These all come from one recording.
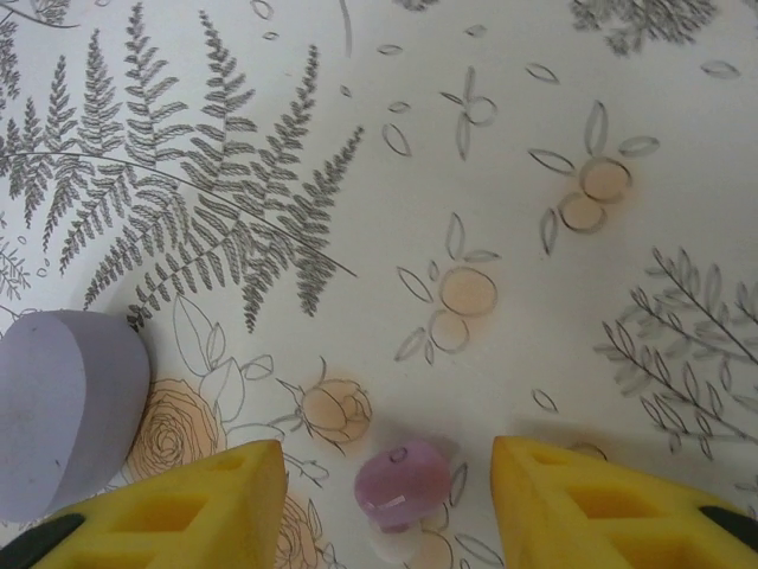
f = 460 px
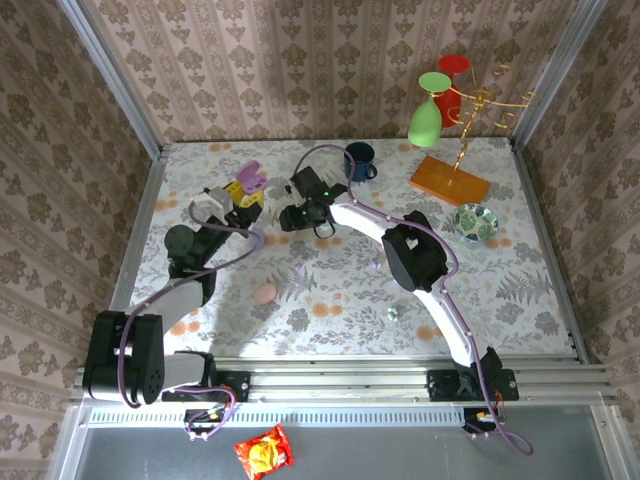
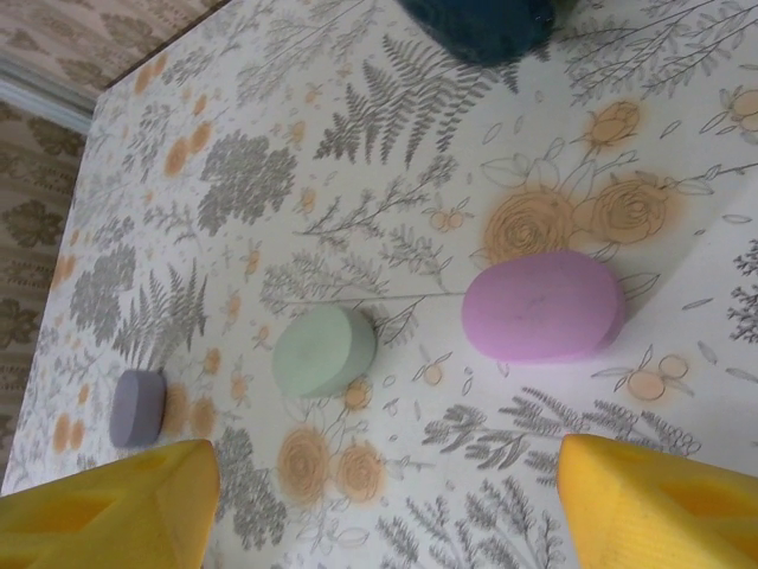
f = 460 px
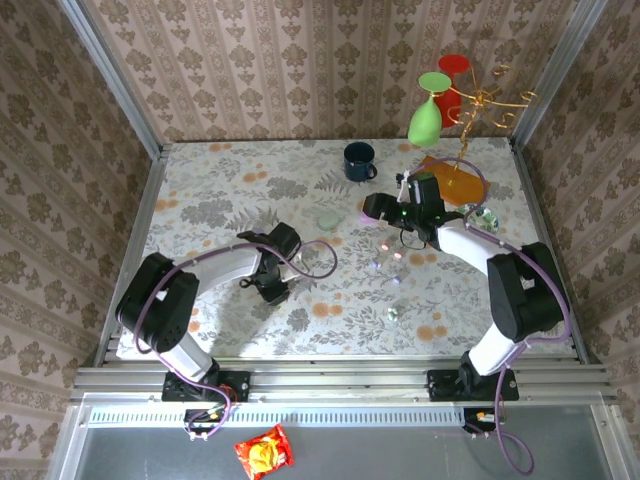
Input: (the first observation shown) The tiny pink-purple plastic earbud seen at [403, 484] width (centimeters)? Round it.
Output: That'd be about 2 centimetres.
